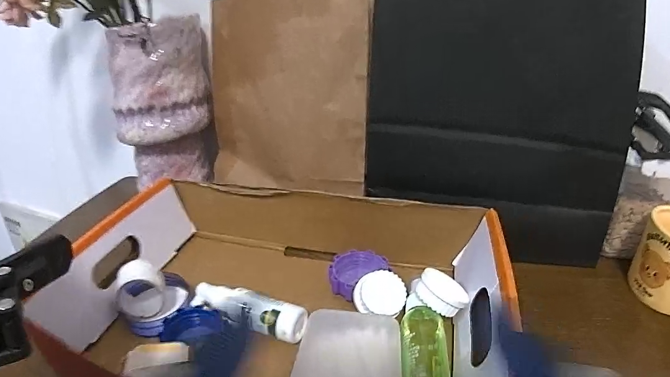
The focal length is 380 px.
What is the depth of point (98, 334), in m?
0.235
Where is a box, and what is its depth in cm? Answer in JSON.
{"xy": [270, 241], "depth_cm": 37.1}
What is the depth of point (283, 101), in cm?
39.1
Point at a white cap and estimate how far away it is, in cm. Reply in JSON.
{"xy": [380, 291], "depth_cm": 28.0}
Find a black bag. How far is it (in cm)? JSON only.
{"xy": [508, 36], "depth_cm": 29.0}
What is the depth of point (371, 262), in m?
0.321
